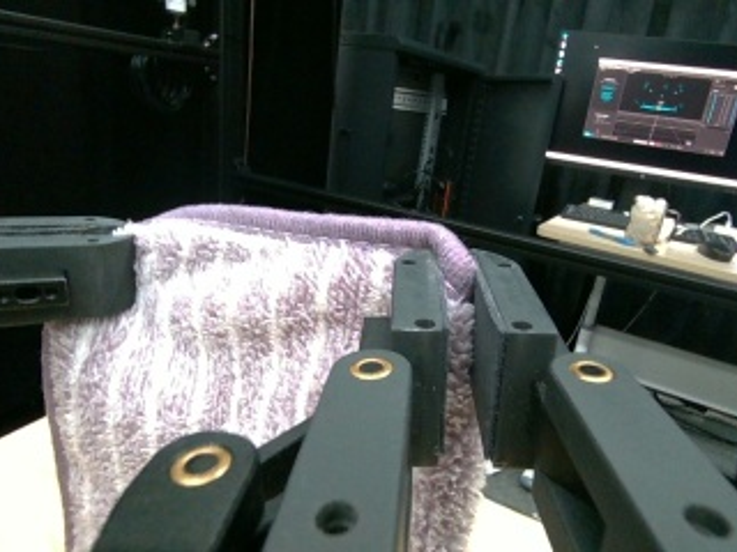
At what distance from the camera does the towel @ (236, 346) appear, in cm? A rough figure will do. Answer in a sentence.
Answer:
The depth of the towel @ (236, 346) is 14 cm.
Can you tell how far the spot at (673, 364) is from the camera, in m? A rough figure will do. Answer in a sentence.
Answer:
In camera coordinates, the spot at (673, 364) has a depth of 1.44 m.
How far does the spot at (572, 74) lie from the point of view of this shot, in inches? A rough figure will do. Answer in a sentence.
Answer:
Seen from the camera, the spot at (572, 74) lies at a depth of 55 in.
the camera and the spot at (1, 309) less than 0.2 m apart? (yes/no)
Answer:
yes
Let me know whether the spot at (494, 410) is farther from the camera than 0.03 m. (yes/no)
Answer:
yes
